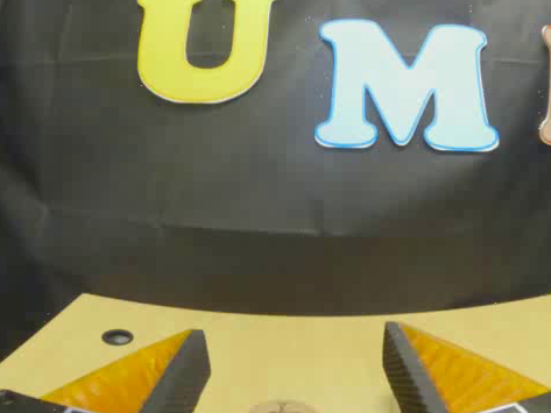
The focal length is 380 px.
Q: Tell me how far into the scene pixel (x=94, y=18) sits, measured from the camera.
(a) 54.4 cm
(b) 77.1 cm
A: (b)
Q: How far off is pixel (x=230, y=82) from whoever took this picture?
(a) 43.8 cm
(b) 78.1 cm
A: (b)
Q: Work out how far pixel (x=485, y=83) is from the camera's viewpoint.
(a) 113.9 cm
(b) 74.1 cm
A: (b)
Q: Tell me how far into the scene pixel (x=301, y=353) sits, measured from the camera.
(a) 64.5 cm
(b) 103.9 cm
A: (a)
Q: How distant is pixel (x=301, y=353) from pixel (x=94, y=18)?
(a) 46.2 cm
(b) 218.6 cm
(c) 100.5 cm
(d) 21.3 cm
A: (c)
Q: How far does the camera sit from pixel (x=477, y=251)?
(a) 36.3 cm
(b) 79.7 cm
(c) 382.8 cm
(d) 174.6 cm
A: (b)
Q: Checking: how far is pixel (x=230, y=82) from pixel (x=548, y=305)?
(a) 53.7 cm
(b) 97.1 cm
(c) 29.7 cm
A: (b)
Q: Find the depth of pixel (x=203, y=149).
(a) 41.5 cm
(b) 79.6 cm
A: (b)
